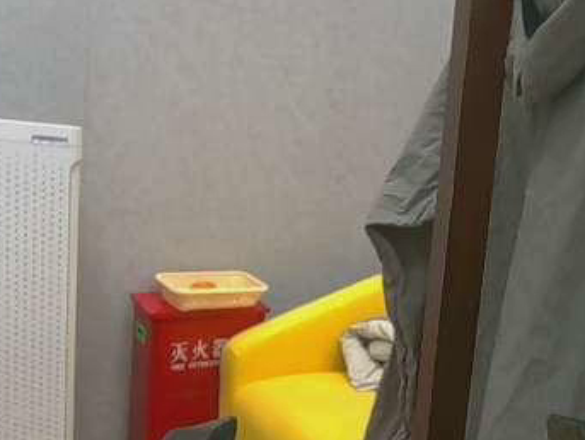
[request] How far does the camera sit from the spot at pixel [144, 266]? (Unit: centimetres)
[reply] 202 cm
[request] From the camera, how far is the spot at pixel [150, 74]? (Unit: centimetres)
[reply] 197 cm
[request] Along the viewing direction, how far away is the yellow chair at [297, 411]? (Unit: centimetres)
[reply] 172 cm
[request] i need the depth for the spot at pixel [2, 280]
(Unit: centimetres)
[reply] 151 cm
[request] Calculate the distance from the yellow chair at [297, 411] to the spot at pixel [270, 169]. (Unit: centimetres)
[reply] 79 cm
